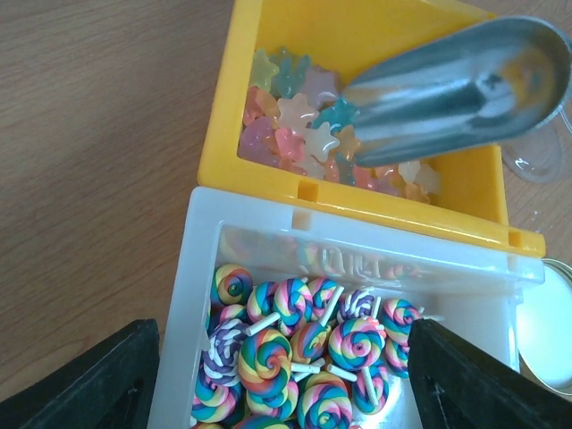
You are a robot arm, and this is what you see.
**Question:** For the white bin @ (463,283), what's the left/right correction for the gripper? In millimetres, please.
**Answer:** Estimate: 81 millimetres right.

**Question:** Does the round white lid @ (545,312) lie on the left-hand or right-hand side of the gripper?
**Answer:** Right, no doubt.

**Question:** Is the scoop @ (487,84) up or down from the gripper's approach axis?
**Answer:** Move the gripper up.

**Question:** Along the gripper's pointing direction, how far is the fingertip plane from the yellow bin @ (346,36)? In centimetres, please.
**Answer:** Something like 13.7 centimetres.

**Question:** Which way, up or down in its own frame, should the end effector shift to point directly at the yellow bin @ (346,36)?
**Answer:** Move the gripper up.

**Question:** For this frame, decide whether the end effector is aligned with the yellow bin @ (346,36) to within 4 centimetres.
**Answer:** No.

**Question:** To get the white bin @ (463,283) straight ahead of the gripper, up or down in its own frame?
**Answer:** The gripper should go down.

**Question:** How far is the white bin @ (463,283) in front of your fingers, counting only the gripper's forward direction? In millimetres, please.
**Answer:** 59 millimetres ahead.

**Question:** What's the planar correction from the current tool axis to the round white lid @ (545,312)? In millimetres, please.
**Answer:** You'd move 178 millimetres right and 88 millimetres down.

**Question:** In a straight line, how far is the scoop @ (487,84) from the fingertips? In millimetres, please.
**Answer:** It measures 159 millimetres.

